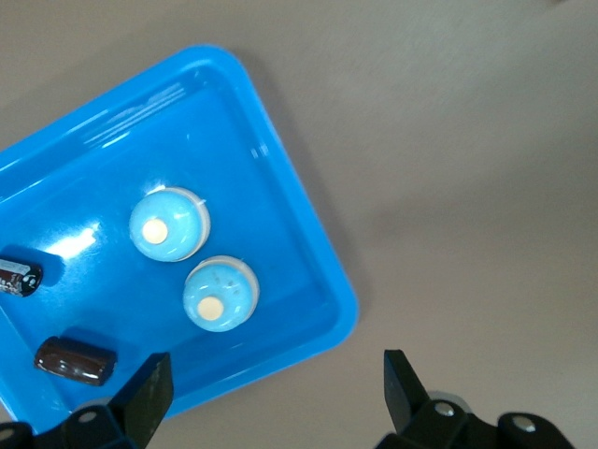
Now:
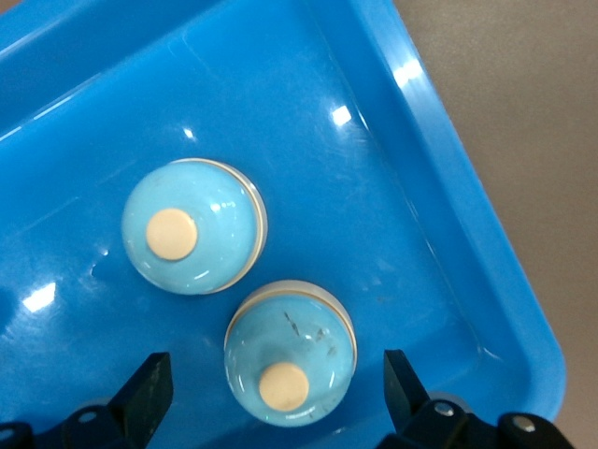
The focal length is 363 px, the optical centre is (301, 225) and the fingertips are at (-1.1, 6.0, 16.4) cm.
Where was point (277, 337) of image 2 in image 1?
[209, 284]
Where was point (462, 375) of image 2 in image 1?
[316, 310]
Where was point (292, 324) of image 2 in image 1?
[217, 278]
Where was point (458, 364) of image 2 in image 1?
[315, 304]
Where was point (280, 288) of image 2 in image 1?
[215, 259]
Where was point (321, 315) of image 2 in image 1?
[233, 274]
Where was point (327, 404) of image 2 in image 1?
[236, 320]
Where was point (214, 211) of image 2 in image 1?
[177, 219]
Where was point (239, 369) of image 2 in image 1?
[189, 299]
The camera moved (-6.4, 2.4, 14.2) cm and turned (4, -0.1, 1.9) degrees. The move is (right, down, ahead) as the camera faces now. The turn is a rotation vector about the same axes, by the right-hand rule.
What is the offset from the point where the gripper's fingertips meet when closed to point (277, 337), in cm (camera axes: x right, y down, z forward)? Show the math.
Match in image 1: (209, 284)
Lens distortion: small
With the camera's turn undone = (209, 284) rotated by (-4, 0.1, -1.9) degrees = (211, 313)
Shift in x = 211 - 277 = -66 px
Pixels from centre = 211 - 301 = -90 px
Depth = (focal length × move right - pixels from centre × move ahead) / shift = (363 × (-6.4) - (-90) × 14.2) / (-66) = (-2323.2 - (-1278)) / (-66) = -1045.2 / (-66) = 15.8 cm
Right of the camera = (x - centre x) × depth / focal length = (277 - 301) × 15.8 / 363 = -1.0 cm
Down from the camera = (y - centre y) × depth / focal length = (337 - 225) × 15.8 / 363 = 4.9 cm
From the fingertips = (right, down, depth) - fingertips = (-1.0, 4.9, 15.8) - (-1.1, 6.0, 16.4) = (0.1, -1.1, -0.6) cm
Would the fingertips close on that exact spot? maybe
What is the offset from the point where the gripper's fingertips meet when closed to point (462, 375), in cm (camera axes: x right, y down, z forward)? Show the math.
Match in image 1: (316, 310)
Lens distortion: small
With the camera's turn undone = (316, 310) rotated by (-4, 0.1, -1.9) degrees = (320, 337)
Shift in x = 320 - 462 = -142 px
Pixels from centre = 320 - 301 = 19 px
Depth = (focal length × move right - pixels from centre × move ahead) / shift = (363 × (-6.4) - 19 × 14.2) / (-142) = (-2323.2 - 269.8) / (-142) = -2593 / (-142) = 18.3 cm
Right of the camera ≈ 8.2 cm
Down from the camera ≈ 7.6 cm
From the fingertips = (right, down, depth) - fingertips = (8.2, 7.6, 18.3) - (-1.1, 6.0, 16.4) = (9.3, 1.6, 1.9) cm
Would the fingertips close on that exact spot? no
